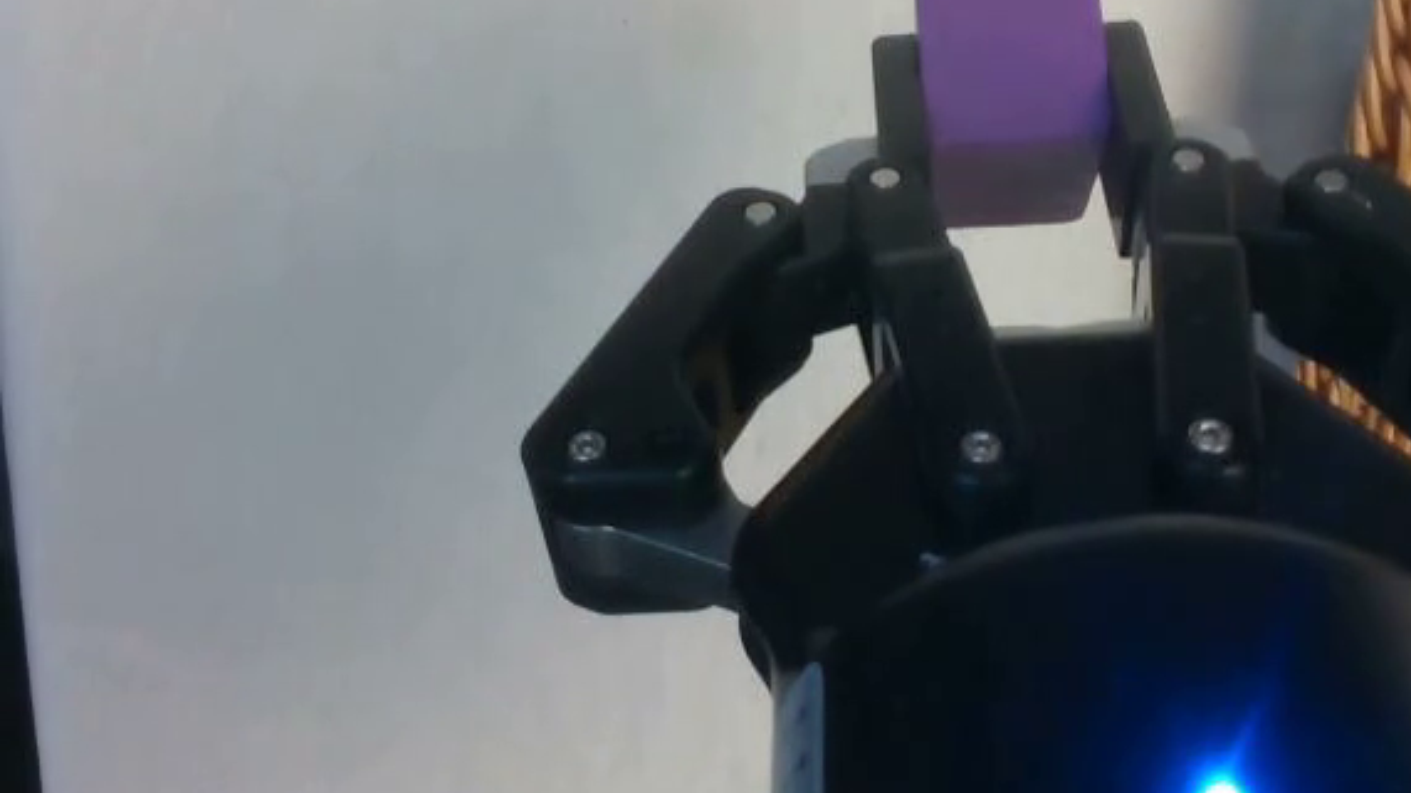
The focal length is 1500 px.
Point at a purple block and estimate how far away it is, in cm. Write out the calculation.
Pixel: (1024, 95)
Edge pixels: (923, 70), (1105, 55)
Size in the image = √((1105 − 923)² + (70 − 55)²) = 183 px
Actual size ≈ 2.5 cm
Distance = focal length × actual size / size in the image = 1500 × 2.5 / 183 = 20.5 cm
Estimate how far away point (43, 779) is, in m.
0.532
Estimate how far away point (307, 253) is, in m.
0.432
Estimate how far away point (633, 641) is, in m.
0.502
